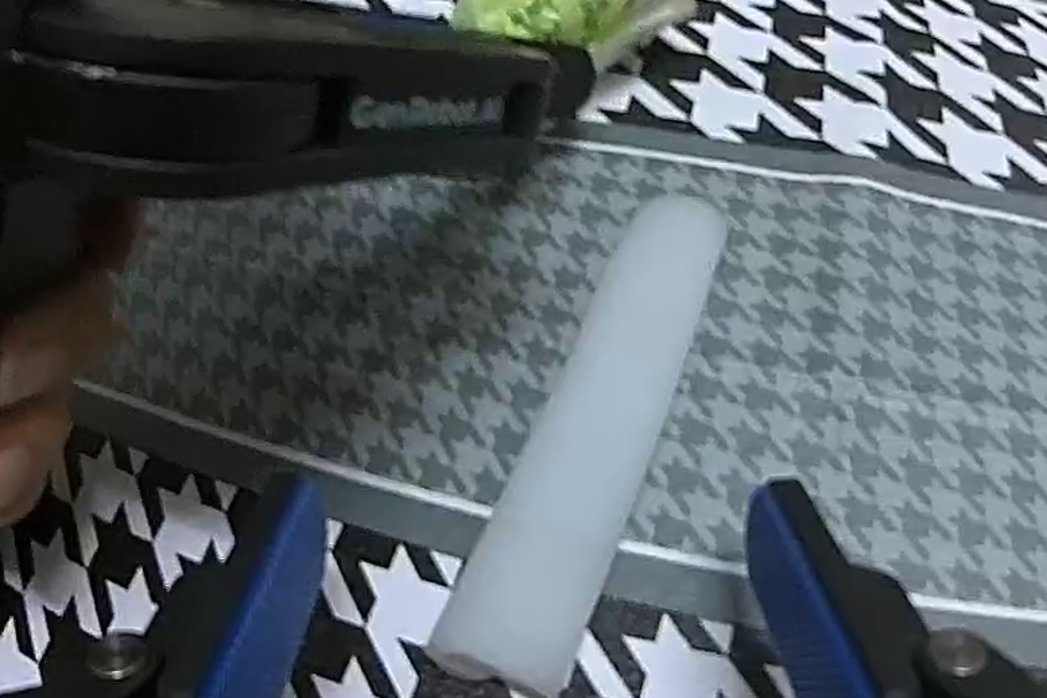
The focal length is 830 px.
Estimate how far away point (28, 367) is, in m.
0.116
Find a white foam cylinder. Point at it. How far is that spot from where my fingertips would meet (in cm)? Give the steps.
Where the fingertips would meet: pixel (540, 504), depth ≈ 12.9 cm
White foam cylinder: pixel (601, 426), depth ≈ 14.7 cm
Forward = object depth − fingertip depth = 14.7 − 12.9 = 1.8 cm
Right of the fingertips ≈ 1.1 cm
Down from the fingertips ≈ -0.9 cm
Straight-line distance = √(forward² + right² + down²) = √(1.8² + 1.1² + (-0.9)²) = 2.3 cm
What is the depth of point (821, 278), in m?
0.178
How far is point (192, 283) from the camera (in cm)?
19.5
